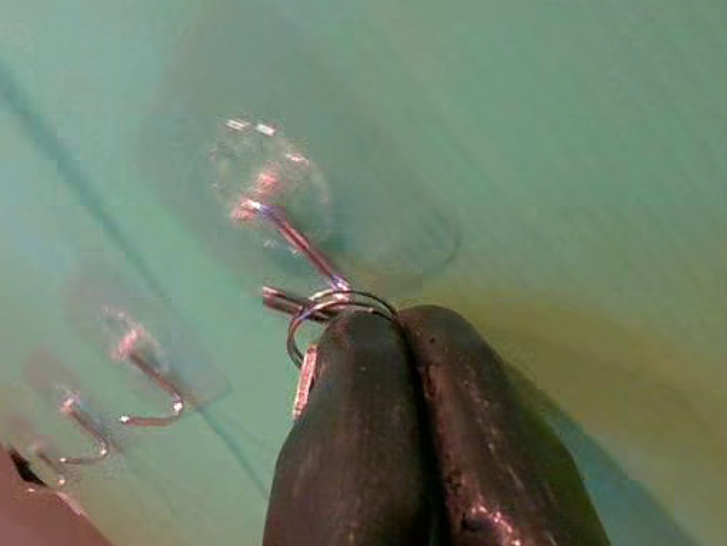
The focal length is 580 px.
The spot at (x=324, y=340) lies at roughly 8.8 centimeters from the camera.
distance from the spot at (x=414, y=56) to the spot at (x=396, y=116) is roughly 1.1 centimeters
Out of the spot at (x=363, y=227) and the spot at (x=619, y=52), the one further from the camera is the spot at (x=363, y=227).
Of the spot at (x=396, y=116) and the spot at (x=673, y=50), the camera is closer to the spot at (x=673, y=50).
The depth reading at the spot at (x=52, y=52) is 13.7 centimeters.
